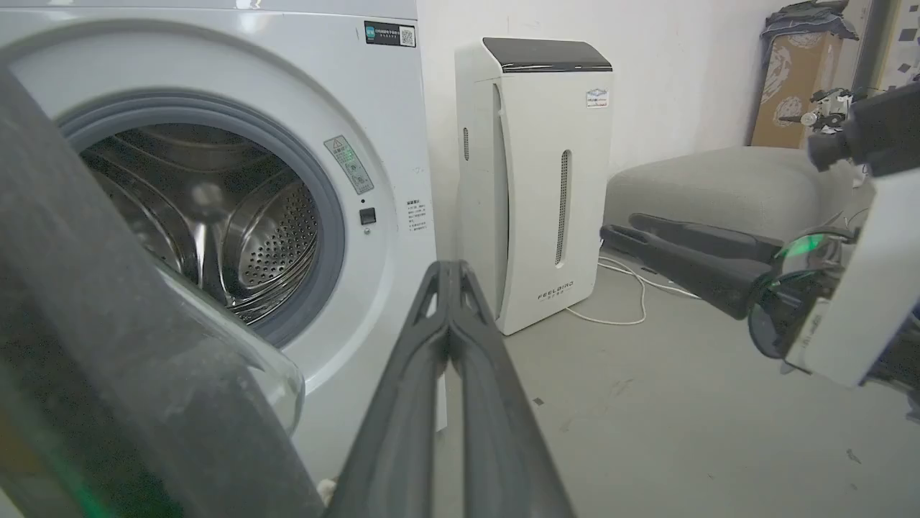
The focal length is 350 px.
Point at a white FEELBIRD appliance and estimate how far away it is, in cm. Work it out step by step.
Position in the image: (535, 194)
Opposite edges: (534, 38), (536, 322)
Apparent span = √((536 − 534)² + (322 − 38)²) = 284 px
Physical span ≈ 74.7 cm
Distance = focal length × physical span / apparent span = 350 × 74.7 / 284 = 92.1 cm
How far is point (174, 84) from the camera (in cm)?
34.6
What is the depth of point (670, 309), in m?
1.080
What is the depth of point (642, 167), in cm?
143.2
